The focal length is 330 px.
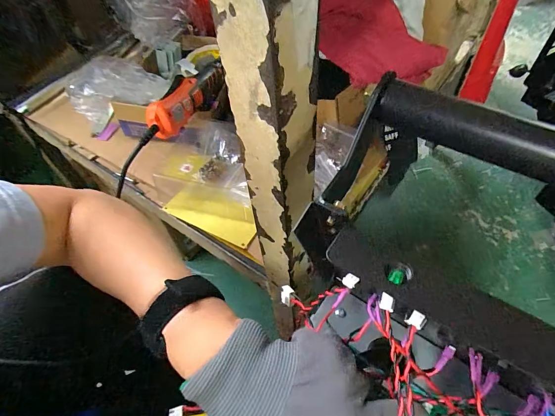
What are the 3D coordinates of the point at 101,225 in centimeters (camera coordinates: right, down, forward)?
(-14.5, 1.4, 26.9)

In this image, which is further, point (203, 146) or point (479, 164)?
point (479, 164)

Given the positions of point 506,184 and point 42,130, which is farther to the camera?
point 506,184

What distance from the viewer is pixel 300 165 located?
23.1 centimetres

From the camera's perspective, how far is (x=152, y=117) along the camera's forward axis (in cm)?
43.5

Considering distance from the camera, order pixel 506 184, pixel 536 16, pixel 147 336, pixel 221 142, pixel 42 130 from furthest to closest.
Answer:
pixel 536 16
pixel 506 184
pixel 42 130
pixel 221 142
pixel 147 336

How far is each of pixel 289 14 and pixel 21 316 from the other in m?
0.42

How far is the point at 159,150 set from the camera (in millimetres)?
558

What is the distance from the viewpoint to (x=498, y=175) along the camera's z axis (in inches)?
37.80

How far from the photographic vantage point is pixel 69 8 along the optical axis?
1.00m

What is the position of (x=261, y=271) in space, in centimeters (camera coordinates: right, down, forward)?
(-2.1, 8.4, 42.7)

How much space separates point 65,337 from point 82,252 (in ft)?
0.58

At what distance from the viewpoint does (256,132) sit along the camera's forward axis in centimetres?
20.4

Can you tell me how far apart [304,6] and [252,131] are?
0.253ft

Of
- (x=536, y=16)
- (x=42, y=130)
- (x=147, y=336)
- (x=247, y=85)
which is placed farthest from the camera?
(x=536, y=16)

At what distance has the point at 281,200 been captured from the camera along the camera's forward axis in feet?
0.80

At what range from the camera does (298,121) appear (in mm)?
199

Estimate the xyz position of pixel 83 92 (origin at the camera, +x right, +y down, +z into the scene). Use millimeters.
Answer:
(-303, -180, 510)

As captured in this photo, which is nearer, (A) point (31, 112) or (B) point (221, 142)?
(B) point (221, 142)

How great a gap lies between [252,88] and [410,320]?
0.507 ft

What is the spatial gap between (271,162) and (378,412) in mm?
180

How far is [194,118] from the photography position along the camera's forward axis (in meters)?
0.52

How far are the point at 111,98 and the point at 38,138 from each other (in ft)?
0.98
